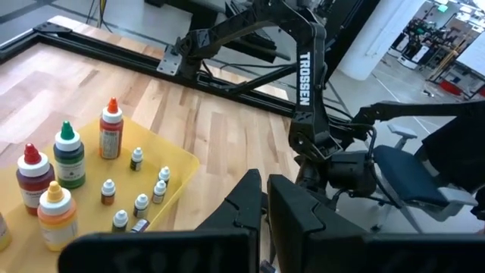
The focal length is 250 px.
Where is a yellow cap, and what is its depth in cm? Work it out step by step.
Position in the image: (54, 192)
Edges: (55, 180), (55, 202)
Apparent span = 202 − 180 = 22 px
Physical span ≈ 2.3 cm
Distance = focal length × physical span / apparent span = 250 × 2.3 / 22 = 26.1 cm
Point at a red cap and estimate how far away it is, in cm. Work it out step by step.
Position in the image: (32, 158)
Edges: (32, 144), (32, 164)
Apparent span = 164 − 144 = 20 px
Physical span ≈ 2.3 cm
Distance = focal length × physical span / apparent span = 250 × 2.3 / 20 = 28.8 cm
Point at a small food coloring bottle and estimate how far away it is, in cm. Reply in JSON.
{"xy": [57, 208], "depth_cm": 25.6}
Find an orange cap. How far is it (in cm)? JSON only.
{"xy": [114, 103], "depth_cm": 37.8}
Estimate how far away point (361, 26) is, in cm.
60.8
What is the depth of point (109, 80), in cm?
59.2
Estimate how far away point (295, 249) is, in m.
0.07
